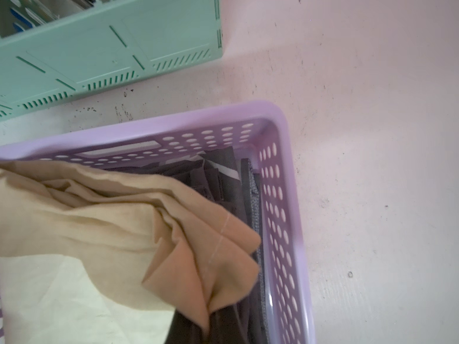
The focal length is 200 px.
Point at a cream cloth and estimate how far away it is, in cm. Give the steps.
Position in the image: (145, 234)
Edge pixels: (113, 303), (122, 172)
Span in pixels = sqrt((122 - 113)^2 + (303 - 172)^2) = 131 px
Real span: about 7.5 cm
Distance = focal length * real span / span in pixels = 200 * 7.5 / 131 = 11.5 cm
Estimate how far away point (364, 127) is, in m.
0.203
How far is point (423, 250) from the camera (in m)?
0.198
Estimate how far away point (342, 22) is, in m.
0.206
